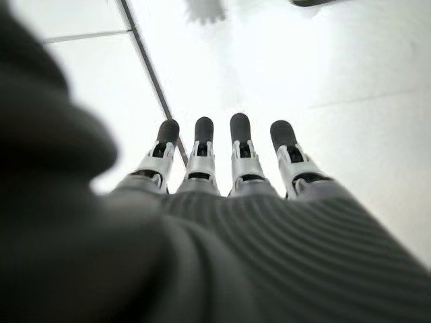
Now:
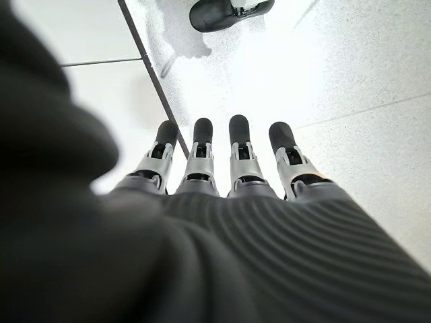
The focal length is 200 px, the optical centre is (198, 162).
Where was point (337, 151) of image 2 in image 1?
[311, 154]
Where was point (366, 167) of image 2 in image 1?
[336, 171]
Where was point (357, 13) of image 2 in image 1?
[346, 24]
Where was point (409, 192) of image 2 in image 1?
[372, 197]
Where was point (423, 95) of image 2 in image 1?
[399, 112]
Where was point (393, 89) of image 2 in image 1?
[370, 102]
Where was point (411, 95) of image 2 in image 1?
[386, 110]
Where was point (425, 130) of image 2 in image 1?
[395, 144]
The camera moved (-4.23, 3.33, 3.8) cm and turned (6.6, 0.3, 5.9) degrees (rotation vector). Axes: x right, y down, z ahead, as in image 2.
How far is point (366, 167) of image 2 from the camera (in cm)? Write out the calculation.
Same point in image 1: (336, 171)
Lens distortion: small
With the camera's turn undone = (336, 171) rotated by (-6.6, -0.3, -5.9) degrees = (337, 180)
Parallax in x = 337 - 366 = -29 px
Pixels from centre = 337 - 198 = 139 px
Depth = (focal length * move right - pixels from centre * move ahead) / parallax = (200 * (-4.23) - 139 * 3.8) / (-29) = (-846 - 528.2) / (-29) = -1374.2 / (-29) = 47.4 cm
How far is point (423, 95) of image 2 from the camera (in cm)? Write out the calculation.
Same point in image 1: (399, 112)
Lens distortion: too large to triangulate
Depth by eye ~ 37.9 cm
